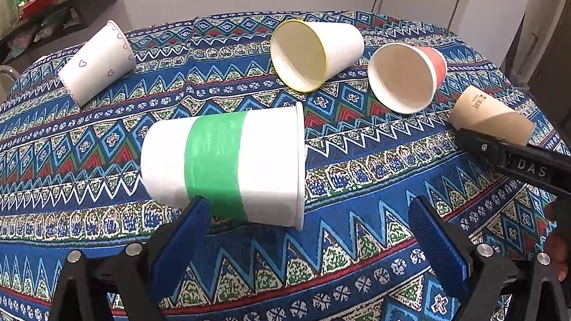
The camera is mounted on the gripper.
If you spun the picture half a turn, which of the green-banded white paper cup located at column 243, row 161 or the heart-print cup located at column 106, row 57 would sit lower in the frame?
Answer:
the heart-print cup
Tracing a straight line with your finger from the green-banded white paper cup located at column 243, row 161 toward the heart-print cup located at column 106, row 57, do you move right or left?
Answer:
left
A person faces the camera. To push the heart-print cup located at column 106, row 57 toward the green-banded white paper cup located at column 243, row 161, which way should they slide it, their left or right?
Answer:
left
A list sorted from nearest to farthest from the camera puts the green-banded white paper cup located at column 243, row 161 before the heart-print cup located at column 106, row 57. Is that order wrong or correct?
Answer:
correct
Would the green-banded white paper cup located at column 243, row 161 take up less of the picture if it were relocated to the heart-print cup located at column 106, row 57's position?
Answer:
yes
